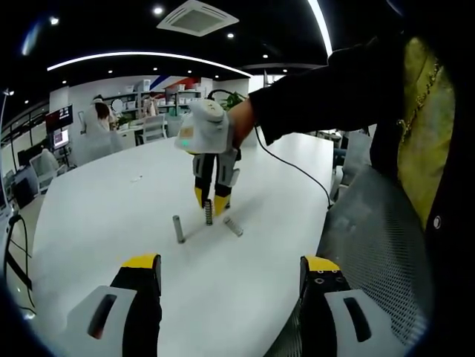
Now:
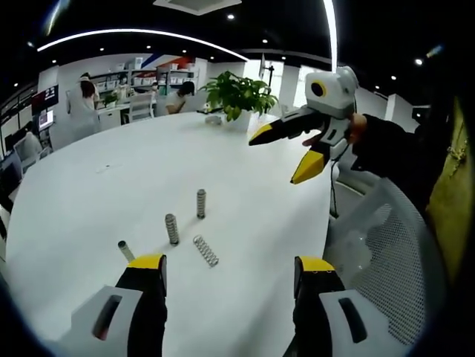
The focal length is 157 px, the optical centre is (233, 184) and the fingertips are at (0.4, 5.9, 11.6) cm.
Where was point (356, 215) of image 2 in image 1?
[342, 204]
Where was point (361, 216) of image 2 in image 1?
[347, 204]
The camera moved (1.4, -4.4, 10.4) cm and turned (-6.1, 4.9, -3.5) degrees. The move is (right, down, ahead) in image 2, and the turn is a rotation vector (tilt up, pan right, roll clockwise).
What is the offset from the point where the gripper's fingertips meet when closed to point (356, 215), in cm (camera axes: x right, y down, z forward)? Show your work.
Same point in image 1: (342, 204)
Lens distortion: too large to triangulate
Depth by eye: about 23.3 cm
Right of the camera: about 23.9 cm
Down from the camera: about 5.9 cm
From the fingertips = (right, down, depth) - fingertips = (23.9, 5.9, 23.3) - (0.4, 5.9, 11.6) = (23.5, 0.0, 11.7) cm
Between the fingers? no
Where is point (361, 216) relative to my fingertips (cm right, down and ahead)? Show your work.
Same point in image 1: (347, 204)
Lens distortion: too large to triangulate
Depth by eye: about 21.9 cm
Right of the camera: about 24.1 cm
Down from the camera: about 5.9 cm
From the fingertips = (right, down, depth) - fingertips = (24.1, 5.9, 21.9) - (0.4, 5.9, 11.6) = (23.7, 0.0, 10.3) cm
Between the fingers? no
